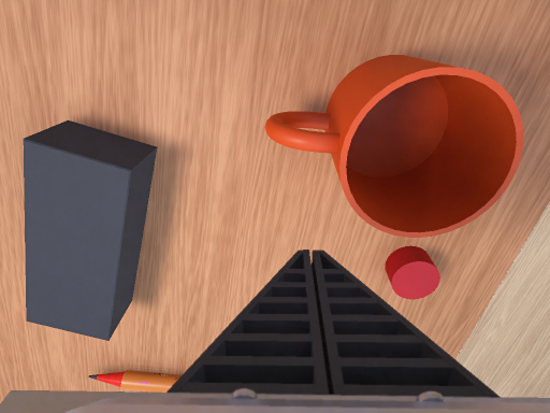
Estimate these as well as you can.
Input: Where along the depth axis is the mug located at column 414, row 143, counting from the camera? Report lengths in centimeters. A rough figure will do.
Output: That's 23 centimeters.
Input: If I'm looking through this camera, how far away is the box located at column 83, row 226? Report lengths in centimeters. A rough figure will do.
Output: Approximately 22 centimeters.
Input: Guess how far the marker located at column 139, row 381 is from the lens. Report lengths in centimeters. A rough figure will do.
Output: The depth is 33 centimeters.
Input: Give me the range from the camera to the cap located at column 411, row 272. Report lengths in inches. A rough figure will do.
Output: Approximately 10 inches.
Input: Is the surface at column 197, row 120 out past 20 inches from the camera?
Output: No
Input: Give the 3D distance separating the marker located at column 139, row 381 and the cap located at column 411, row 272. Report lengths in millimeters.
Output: Best guess: 267 millimeters.
